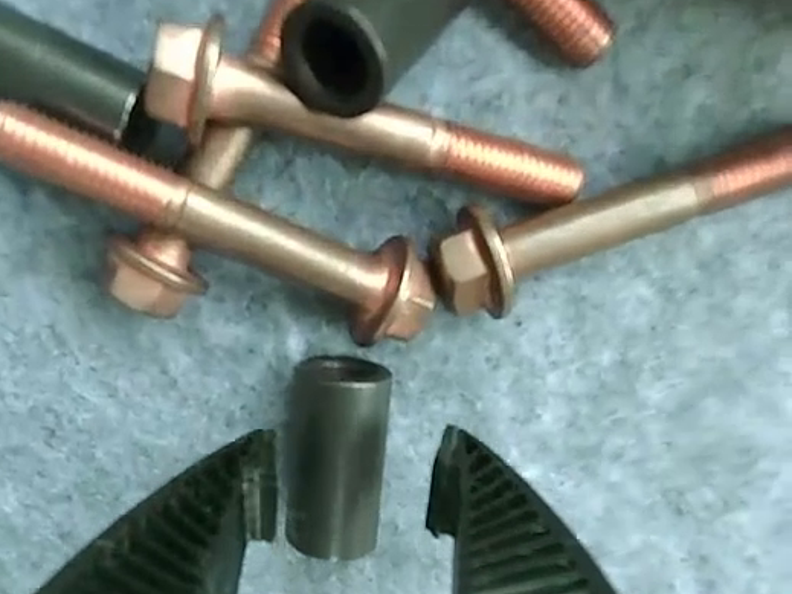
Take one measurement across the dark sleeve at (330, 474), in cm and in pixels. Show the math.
Physical span ≈ 3.7 cm
Edge pixels: (322, 557), (342, 357)
Apparent span = sqrt((342 - 322)^2 + (557 - 357)^2) = 201 px
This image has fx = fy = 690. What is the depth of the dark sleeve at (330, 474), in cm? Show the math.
Distance = focal length * physical span / apparent span = 690 * 3.7 / 201 = 12.7 cm
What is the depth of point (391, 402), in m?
0.134
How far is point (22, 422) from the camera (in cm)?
13.5
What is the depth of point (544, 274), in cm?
12.9
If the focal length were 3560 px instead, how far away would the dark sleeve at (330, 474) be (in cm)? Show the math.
Distance = focal length * physical span / apparent span = 3560 * 3.7 / 201 = 65.5 cm
